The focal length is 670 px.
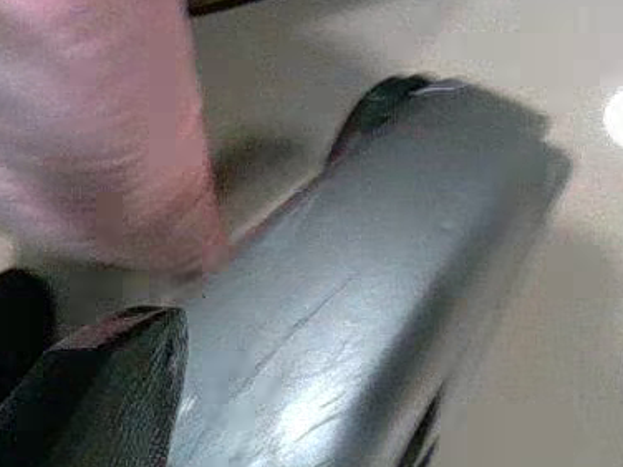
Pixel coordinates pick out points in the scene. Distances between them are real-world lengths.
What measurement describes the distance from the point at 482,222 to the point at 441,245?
0.020 meters

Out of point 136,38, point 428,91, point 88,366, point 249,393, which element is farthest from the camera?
point 136,38

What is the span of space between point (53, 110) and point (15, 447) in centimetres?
31.1

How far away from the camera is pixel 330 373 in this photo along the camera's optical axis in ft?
0.453

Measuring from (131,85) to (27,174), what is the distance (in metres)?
0.081

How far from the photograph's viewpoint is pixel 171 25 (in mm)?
370

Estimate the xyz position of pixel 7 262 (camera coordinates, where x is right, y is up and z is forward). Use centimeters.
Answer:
(-25.9, -2.6, 58.9)

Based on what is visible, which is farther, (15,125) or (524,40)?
(524,40)

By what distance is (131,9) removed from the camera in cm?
33.4

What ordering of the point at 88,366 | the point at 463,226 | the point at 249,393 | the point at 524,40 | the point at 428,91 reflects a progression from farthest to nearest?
the point at 524,40 → the point at 428,91 → the point at 463,226 → the point at 249,393 → the point at 88,366

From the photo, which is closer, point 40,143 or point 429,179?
point 429,179

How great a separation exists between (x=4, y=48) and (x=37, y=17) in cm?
2.4

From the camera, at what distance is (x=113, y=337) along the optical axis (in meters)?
0.085

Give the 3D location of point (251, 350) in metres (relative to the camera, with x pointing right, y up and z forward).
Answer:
(-0.013, -0.025, 0.141)

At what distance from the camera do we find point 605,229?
19.45 inches

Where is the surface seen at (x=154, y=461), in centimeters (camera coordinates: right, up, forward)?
(-2.2, -3.2, 9.3)

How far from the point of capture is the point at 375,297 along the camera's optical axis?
0.500ft

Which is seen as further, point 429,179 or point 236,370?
point 429,179

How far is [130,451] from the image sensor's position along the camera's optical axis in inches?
3.23

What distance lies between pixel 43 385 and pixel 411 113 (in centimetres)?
15.7

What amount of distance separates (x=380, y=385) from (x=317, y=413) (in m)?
0.016

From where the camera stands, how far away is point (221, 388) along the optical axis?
0.135 metres

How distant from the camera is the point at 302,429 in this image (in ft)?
0.426
